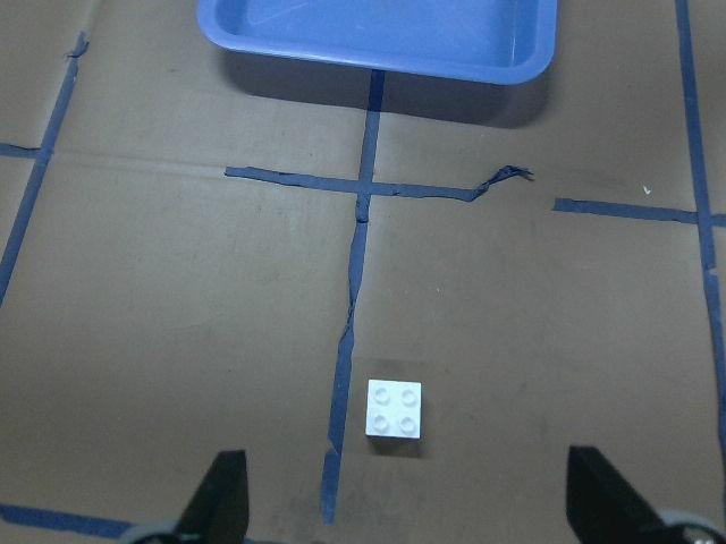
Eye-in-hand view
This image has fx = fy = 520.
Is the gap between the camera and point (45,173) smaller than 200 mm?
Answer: Nope
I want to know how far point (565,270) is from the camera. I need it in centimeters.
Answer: Roughly 35.6 cm
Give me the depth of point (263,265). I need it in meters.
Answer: Roughly 0.359 m
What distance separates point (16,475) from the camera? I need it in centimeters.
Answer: Roughly 31.8 cm
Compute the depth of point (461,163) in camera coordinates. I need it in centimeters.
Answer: Roughly 38.2 cm
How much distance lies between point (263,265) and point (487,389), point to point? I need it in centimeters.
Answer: Roughly 16.9 cm
